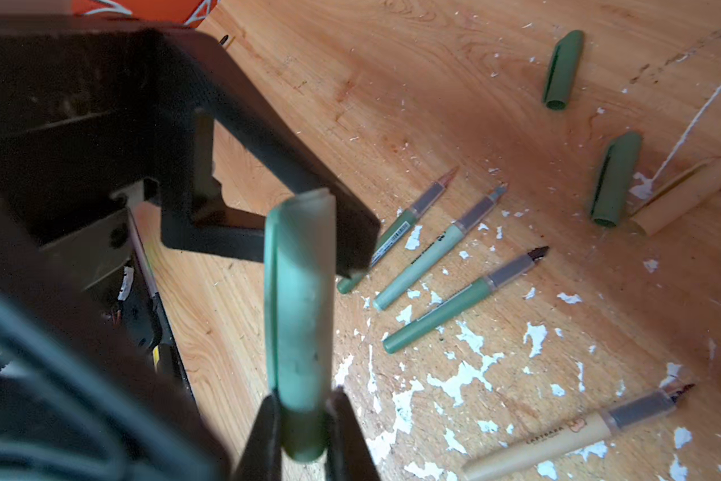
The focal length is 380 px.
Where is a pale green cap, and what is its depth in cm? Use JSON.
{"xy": [299, 313], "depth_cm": 8.3}
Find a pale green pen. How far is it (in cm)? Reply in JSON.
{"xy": [439, 248], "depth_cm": 27.5}
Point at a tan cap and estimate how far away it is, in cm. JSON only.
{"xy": [687, 195], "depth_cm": 21.4}
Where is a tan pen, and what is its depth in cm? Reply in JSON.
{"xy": [569, 435], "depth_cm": 20.8}
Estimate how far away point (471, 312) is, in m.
0.256
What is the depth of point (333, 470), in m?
0.075
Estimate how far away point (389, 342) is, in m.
0.267
